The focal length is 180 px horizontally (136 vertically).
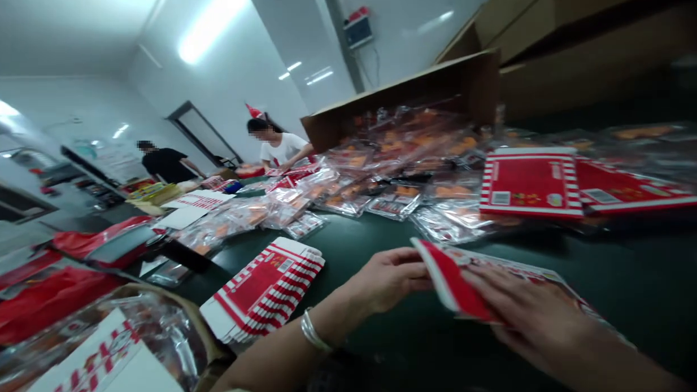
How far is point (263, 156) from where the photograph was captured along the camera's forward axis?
1683mm

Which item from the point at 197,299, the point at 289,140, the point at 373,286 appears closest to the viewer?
the point at 373,286

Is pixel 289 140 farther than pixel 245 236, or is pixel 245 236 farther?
pixel 289 140

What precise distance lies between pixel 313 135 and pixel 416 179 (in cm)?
51.9

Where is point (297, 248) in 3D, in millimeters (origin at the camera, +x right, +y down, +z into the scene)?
(-140, 189, 471)

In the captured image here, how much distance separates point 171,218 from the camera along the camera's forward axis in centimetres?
103.0

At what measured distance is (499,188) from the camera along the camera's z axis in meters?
0.468

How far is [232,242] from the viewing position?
71.8 centimetres

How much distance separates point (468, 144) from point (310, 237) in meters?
0.664

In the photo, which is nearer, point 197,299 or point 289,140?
point 197,299

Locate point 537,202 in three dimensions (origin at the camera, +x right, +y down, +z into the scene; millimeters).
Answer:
(363, 16, 428)

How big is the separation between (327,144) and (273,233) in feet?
2.068

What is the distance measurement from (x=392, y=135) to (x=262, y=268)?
2.739ft

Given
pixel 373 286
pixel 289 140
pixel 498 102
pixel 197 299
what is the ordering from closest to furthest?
1. pixel 373 286
2. pixel 197 299
3. pixel 498 102
4. pixel 289 140

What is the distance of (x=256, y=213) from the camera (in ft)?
2.360

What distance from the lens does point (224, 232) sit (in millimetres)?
713

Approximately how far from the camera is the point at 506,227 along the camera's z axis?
46.1 centimetres

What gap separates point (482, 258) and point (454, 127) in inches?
27.90

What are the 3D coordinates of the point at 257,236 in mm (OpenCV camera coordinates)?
(-393, 230, 710)

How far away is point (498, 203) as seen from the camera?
0.454 m

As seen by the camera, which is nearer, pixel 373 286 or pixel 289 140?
pixel 373 286

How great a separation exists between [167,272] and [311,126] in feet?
3.258

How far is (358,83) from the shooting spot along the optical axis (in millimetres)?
1576
